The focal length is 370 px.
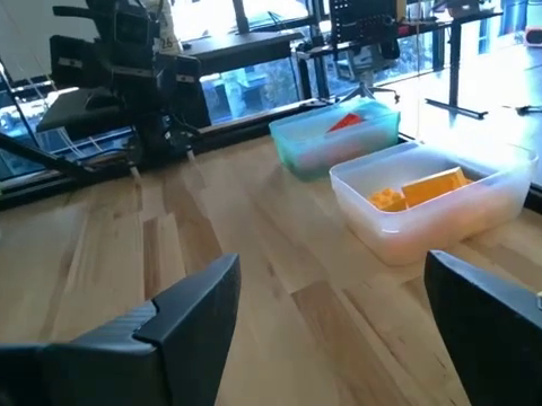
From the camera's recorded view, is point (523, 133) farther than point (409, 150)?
Yes

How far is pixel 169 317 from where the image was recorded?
0.069 m

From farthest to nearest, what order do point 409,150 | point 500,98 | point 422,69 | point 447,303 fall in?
point 422,69 > point 500,98 > point 409,150 > point 447,303

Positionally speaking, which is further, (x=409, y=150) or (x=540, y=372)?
(x=409, y=150)

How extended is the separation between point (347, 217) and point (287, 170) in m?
0.202

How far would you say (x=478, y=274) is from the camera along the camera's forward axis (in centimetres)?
8.4

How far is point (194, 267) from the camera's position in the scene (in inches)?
16.20

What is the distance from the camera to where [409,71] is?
333.9cm

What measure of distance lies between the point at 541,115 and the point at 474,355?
329.3 cm

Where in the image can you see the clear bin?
(437, 203)

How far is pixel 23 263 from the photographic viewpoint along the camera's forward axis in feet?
1.632

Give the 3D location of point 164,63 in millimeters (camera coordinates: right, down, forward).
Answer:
(-154, -203, 547)

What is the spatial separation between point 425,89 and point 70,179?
3452mm

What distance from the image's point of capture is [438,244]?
0.344m

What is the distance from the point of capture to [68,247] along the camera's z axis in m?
0.513

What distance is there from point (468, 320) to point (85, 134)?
1.093 meters

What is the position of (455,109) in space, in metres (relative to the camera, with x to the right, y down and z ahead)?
(1.579, -0.796, 3.003)

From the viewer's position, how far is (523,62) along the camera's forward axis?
3.650 meters
